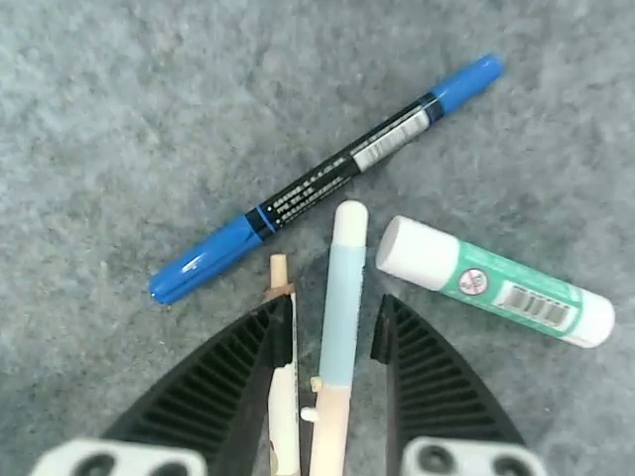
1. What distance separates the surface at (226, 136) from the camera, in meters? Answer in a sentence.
From where the picture was taken, the surface at (226, 136) is about 0.154 m away.
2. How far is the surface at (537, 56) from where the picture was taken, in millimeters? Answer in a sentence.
Relative to the camera, the surface at (537, 56) sits at a depth of 160 mm.
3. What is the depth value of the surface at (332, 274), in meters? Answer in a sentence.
Measured from the camera, the surface at (332, 274) is 0.152 m away.
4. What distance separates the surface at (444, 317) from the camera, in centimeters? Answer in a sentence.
From the viewpoint of this photo, the surface at (444, 317) is 16.5 cm away.
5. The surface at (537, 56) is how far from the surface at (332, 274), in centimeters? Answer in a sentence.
The 3D distance between the surface at (332, 274) and the surface at (537, 56) comes to 10.6 cm.
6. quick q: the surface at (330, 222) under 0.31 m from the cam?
Yes
